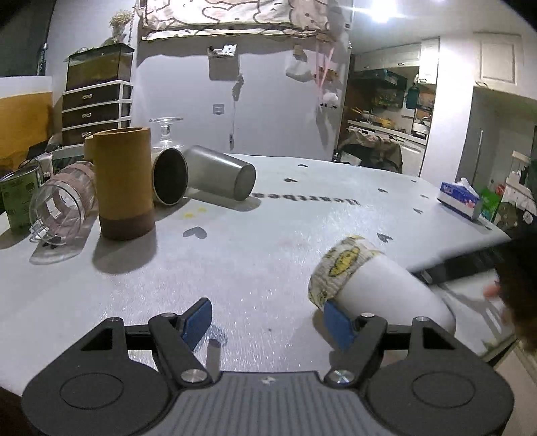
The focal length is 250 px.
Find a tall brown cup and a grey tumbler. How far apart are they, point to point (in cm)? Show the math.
Tall brown cup: pixel (121, 152), depth ≈ 21.1 cm
Grey tumbler: pixel (217, 173), depth ≈ 35.8 cm
Difference in the image plane ≈ 7.4 cm
Depth difference = 35.8 - 21.1 = 14.7 cm
Distance = √(difference in the image plane² + depth difference²) = √(7.4² + 14.7²) = 16.5 cm
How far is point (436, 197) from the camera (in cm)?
61.2
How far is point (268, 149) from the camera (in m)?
1.298
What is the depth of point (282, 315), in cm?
19.3
